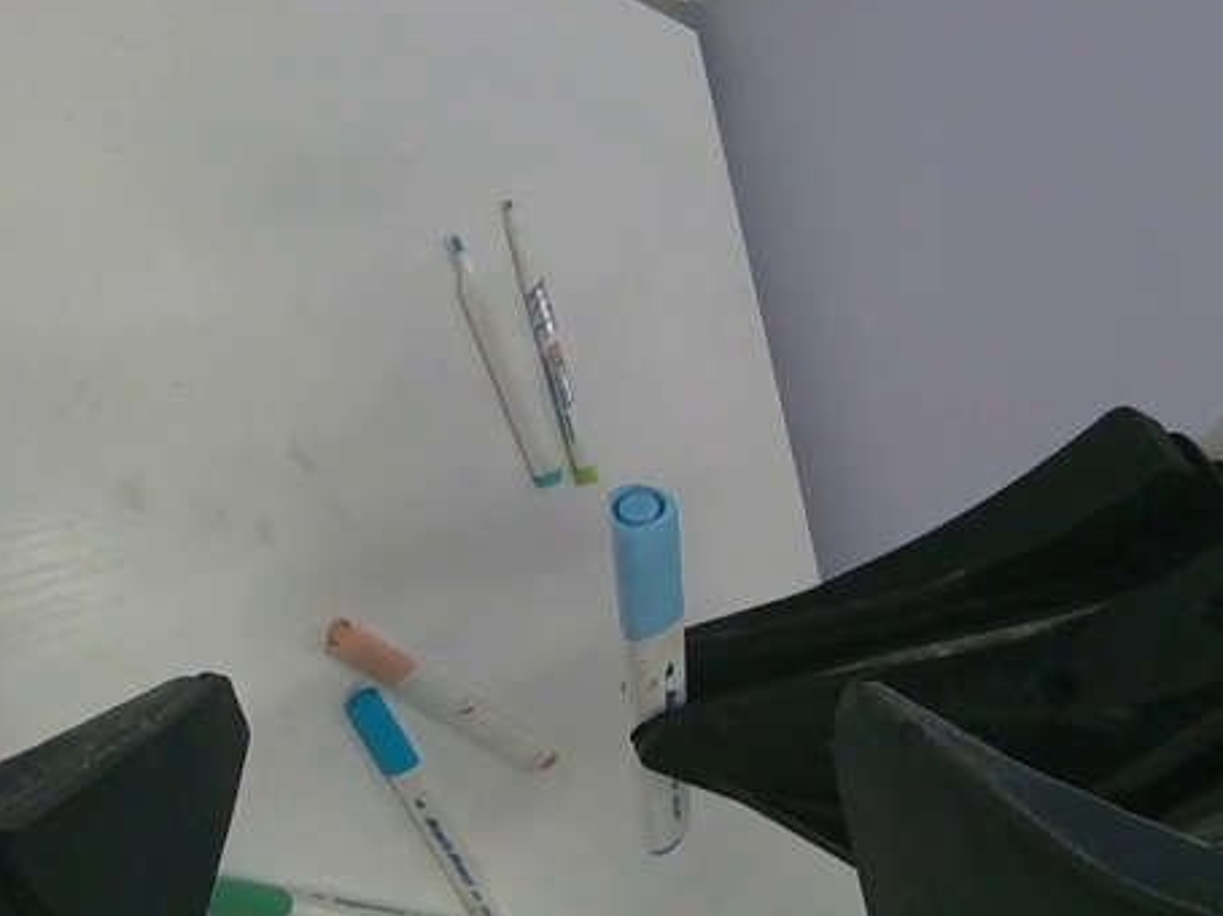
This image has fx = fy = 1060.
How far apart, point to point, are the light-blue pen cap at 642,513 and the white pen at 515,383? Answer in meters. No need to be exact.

0.29 m

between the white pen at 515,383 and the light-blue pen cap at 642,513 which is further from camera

The white pen

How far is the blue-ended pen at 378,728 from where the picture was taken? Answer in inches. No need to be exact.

14 in

